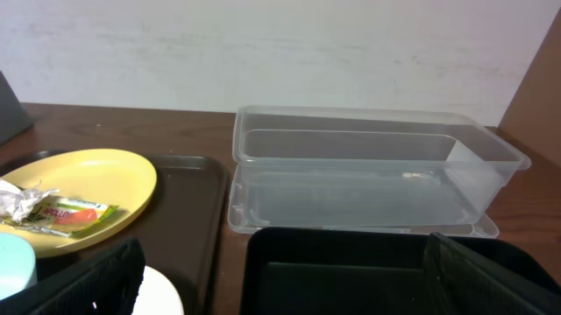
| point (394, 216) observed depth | 0.353 m |
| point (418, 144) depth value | 0.425 m |
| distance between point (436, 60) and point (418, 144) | 0.244 m |
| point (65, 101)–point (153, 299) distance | 0.560 m |
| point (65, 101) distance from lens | 0.586 m |
